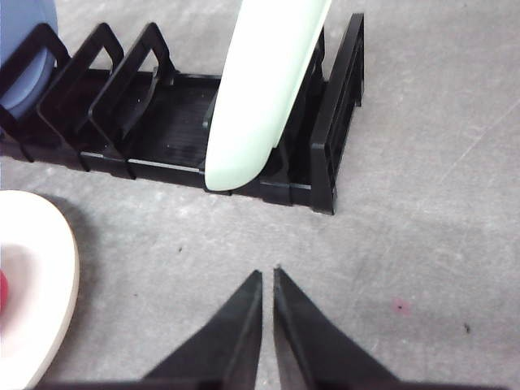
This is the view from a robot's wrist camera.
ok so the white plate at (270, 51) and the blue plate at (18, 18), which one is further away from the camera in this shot the blue plate
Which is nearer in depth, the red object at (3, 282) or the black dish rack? the red object
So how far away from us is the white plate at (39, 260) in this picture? 301 mm
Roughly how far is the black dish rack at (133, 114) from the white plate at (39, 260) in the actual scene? 142 mm
